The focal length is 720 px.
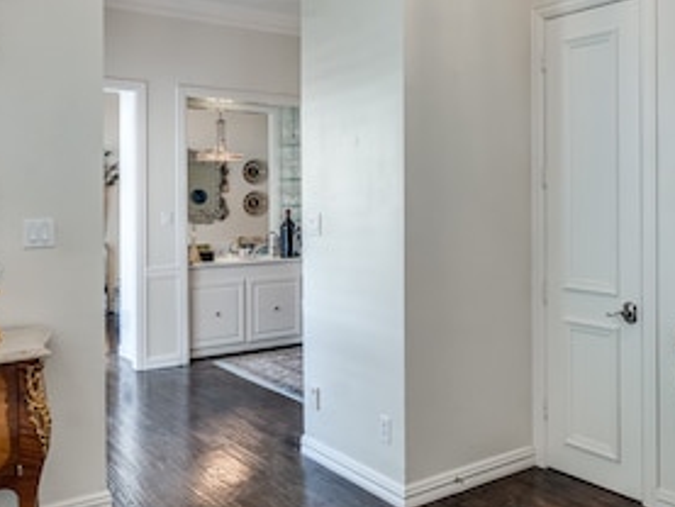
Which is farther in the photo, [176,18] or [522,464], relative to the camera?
[176,18]

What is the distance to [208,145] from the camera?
7.03 meters

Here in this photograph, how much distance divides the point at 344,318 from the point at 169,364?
3157mm

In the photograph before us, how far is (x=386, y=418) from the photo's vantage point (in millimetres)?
3451

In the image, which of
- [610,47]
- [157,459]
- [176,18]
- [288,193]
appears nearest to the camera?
[610,47]

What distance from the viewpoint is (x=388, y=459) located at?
3445mm

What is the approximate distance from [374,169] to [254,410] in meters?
2.27

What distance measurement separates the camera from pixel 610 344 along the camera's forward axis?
329 centimetres

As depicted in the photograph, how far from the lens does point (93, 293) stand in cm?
339

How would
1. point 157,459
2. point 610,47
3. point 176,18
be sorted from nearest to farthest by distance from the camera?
point 610,47
point 157,459
point 176,18

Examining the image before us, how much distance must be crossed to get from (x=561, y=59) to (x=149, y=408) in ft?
11.8

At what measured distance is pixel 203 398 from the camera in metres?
5.43

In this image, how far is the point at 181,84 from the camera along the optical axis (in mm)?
6370

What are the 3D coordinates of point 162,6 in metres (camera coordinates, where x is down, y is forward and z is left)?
(-2.08, 6.21, 1.42)

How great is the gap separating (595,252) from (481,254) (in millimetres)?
557

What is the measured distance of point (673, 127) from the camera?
2893 millimetres

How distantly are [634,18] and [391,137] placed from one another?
1236 mm

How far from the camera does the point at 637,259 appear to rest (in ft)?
10.1

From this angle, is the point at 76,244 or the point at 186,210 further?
the point at 186,210

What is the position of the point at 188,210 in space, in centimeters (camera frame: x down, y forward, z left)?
(-40, 680, 129)

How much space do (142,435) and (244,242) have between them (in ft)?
9.78

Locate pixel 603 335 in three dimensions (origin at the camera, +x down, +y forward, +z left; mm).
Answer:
(391, 3318, -1277)

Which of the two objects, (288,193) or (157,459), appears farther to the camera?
(288,193)
